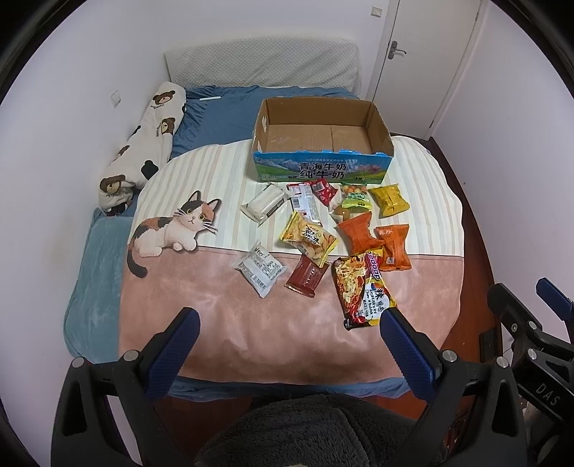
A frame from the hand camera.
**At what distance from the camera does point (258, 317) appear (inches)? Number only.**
12.5

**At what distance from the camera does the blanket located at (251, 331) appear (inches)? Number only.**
12.2

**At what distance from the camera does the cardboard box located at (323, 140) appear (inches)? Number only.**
18.3

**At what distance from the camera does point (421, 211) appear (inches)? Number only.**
14.5

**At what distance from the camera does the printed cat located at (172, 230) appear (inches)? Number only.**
15.0

